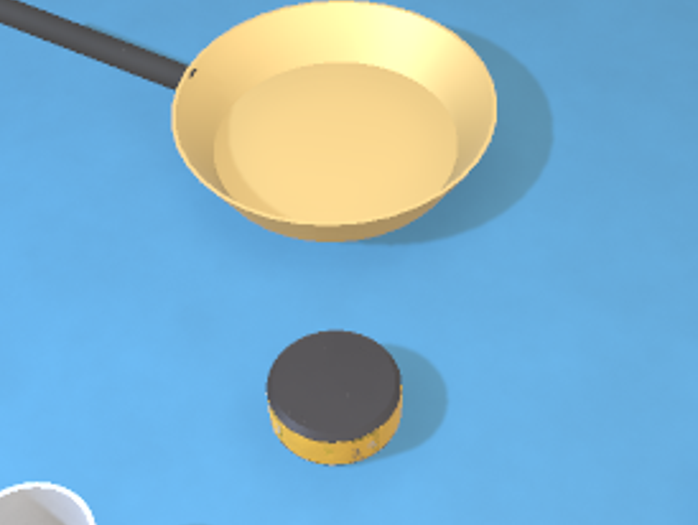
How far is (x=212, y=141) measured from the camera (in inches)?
38.78

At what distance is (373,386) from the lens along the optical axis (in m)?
0.80

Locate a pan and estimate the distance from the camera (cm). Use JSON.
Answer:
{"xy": [312, 110], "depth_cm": 100.6}

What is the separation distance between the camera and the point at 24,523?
0.72 meters

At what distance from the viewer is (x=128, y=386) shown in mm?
847

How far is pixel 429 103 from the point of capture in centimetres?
100.8

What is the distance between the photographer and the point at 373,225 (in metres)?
0.89

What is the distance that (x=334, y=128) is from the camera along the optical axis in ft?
3.26
